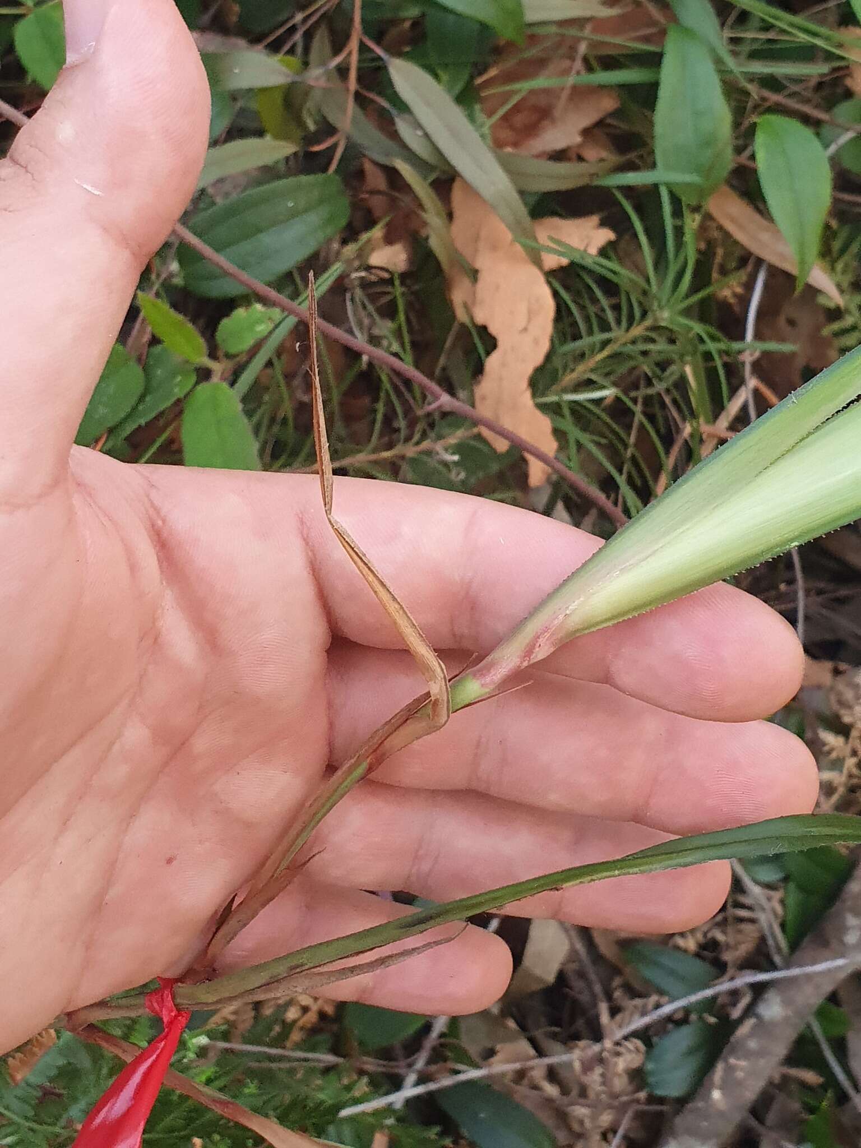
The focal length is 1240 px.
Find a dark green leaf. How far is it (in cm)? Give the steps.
Location: (691, 116)
Edge pixels: (682, 29), (700, 199)
Apparent size = sqrt((700 - 682)^2 + (199 - 29)^2) = 171 px
True size ≈ 3.6 cm
Distance = focal length * true size / apparent size = 1240 * 3.6 / 171 = 26.1 cm
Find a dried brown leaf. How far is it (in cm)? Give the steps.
Location: (363, 563)
Edge pixels: (308, 287), (436, 728)
Apparent size = sqrt((436 - 308)^2 + (728 - 287)^2) = 459 px
True size ≈ 6.8 cm
Distance = focal length * true size / apparent size = 1240 * 6.8 / 459 = 18.4 cm
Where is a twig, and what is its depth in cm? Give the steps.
Location: (619, 1037)
Edge pixels: (339, 1115), (848, 959)
Apparent size = sqrt((848 - 339)^2 + (1115 - 959)^2) = 532 px
True size ≈ 11.6 cm
Distance = focal length * true size / apparent size = 1240 * 11.6 / 532 = 27.0 cm
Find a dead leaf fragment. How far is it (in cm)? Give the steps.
Location: (511, 310)
Edge pixels: (467, 184), (529, 485)
Apparent size = sqrt((529 - 467)^2 + (485 - 184)^2) = 307 px
True size ≈ 6.9 cm
Distance = focal length * true size / apparent size = 1240 * 6.9 / 307 = 27.9 cm
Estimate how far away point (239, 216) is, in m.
0.26
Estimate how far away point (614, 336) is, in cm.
28.1
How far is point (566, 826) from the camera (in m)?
0.25
